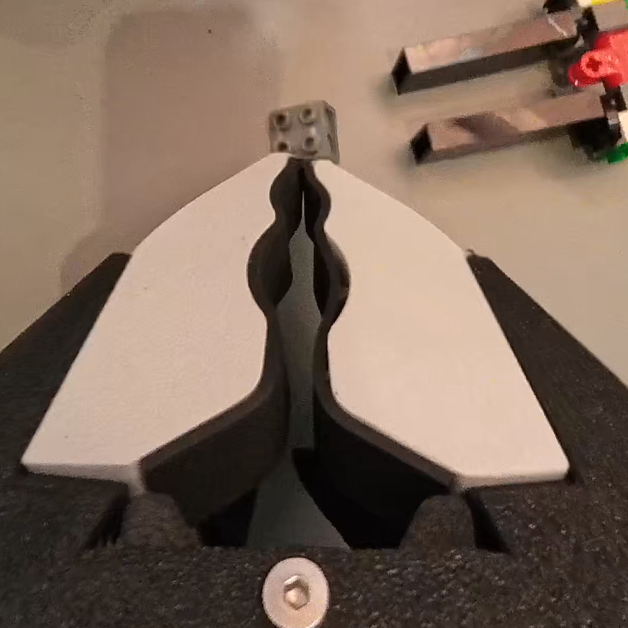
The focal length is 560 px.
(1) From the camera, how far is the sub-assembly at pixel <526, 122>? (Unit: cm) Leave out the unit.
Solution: 14.4
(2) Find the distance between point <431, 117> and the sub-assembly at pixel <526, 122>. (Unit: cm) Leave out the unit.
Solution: 2.7
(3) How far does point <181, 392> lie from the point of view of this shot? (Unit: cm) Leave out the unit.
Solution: 7.5
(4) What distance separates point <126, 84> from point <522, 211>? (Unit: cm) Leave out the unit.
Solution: 11.8
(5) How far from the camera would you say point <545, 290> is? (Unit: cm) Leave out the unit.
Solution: 16.3
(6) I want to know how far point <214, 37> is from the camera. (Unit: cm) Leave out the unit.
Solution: 14.9
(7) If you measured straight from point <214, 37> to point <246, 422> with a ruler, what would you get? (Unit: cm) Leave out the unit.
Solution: 12.2
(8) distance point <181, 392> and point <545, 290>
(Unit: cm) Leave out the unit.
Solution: 12.2
